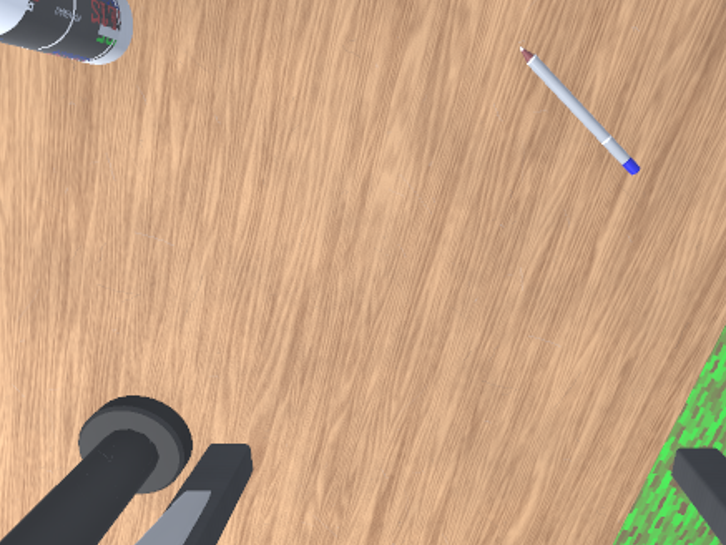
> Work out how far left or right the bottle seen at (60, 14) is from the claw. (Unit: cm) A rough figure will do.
left by 21
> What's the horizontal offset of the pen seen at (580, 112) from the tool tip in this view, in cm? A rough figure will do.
right by 10
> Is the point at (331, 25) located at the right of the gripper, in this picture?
no
